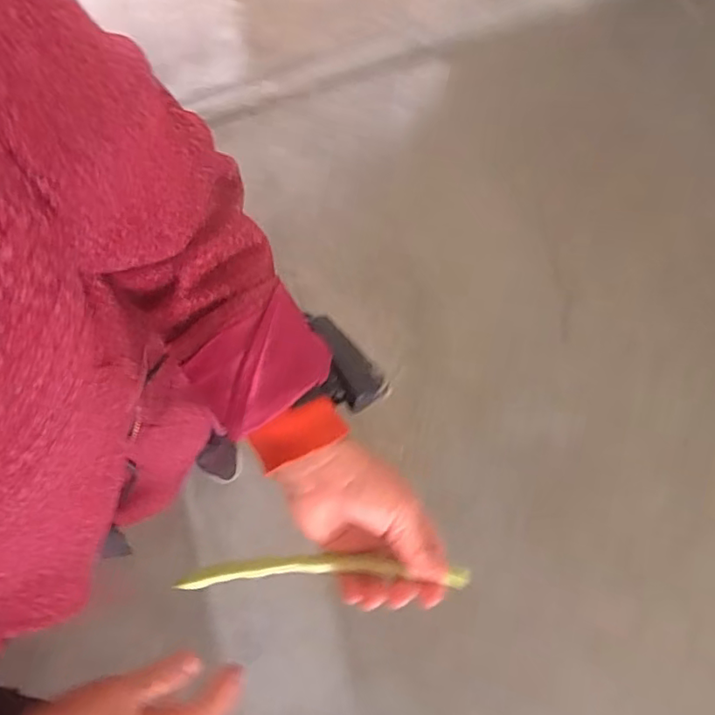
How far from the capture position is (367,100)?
4.777ft

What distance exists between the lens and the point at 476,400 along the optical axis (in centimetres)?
140.7

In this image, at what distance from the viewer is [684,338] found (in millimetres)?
1771

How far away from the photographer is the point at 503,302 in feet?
4.891

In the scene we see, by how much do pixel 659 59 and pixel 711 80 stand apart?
0.134m

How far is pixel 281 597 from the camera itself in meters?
1.266

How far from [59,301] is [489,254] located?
139.7 cm

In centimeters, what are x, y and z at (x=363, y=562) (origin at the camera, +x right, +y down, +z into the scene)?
(0.2, 14.0, 39.9)

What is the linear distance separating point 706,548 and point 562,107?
1256 millimetres

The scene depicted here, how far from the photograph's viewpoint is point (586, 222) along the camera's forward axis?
72.70 inches

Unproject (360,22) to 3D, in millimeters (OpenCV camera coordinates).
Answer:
(0, -815, 1443)

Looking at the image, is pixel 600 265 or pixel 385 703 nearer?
pixel 385 703

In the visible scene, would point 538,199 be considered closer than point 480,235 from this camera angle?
No

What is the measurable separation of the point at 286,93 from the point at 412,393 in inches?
31.34

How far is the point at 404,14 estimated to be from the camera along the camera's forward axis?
1454mm

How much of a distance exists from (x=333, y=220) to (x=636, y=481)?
1136 mm

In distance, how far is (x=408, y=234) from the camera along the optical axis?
1.374 meters

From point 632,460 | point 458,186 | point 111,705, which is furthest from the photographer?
point 632,460

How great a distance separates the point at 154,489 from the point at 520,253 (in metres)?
1.294

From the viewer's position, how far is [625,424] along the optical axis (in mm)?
1796

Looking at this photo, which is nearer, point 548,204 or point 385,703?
point 385,703

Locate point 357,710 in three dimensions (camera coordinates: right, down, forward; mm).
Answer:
(-4, 724, 1194)

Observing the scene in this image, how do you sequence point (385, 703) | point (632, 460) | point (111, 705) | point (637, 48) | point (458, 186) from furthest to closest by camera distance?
point (632, 460) → point (637, 48) → point (458, 186) → point (385, 703) → point (111, 705)
